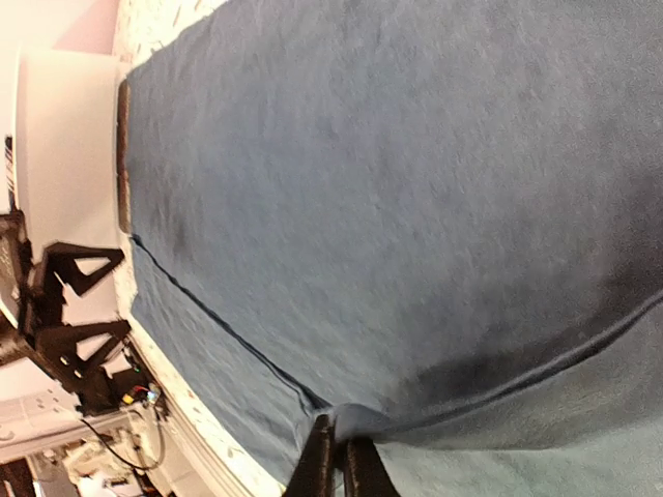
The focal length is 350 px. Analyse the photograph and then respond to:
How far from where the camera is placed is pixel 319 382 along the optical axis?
19.9 centimetres

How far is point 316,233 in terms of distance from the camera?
7.21 inches

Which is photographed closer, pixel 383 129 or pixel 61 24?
pixel 383 129

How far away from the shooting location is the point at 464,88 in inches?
4.57

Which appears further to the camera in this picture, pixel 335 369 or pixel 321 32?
pixel 335 369

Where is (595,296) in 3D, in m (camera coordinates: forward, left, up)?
(0.094, -0.086, -0.017)

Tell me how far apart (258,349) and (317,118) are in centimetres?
16.4

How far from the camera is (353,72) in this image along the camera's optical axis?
15.0cm

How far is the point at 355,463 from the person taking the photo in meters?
0.07

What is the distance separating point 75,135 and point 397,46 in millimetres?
452

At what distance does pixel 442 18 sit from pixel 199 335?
316mm

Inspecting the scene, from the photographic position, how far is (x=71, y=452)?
97.9cm

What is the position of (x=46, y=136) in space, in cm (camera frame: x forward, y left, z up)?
(33.8, 37.3, 14.3)

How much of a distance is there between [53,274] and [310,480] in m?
0.33

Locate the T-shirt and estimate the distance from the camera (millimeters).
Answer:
[394,186], 145 millimeters

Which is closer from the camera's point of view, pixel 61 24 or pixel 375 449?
pixel 375 449

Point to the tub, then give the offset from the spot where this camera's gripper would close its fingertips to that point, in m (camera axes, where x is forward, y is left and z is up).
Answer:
[61,135], offset (0.263, 0.362, 0.200)

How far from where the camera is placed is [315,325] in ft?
0.64

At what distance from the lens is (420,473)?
0.507ft
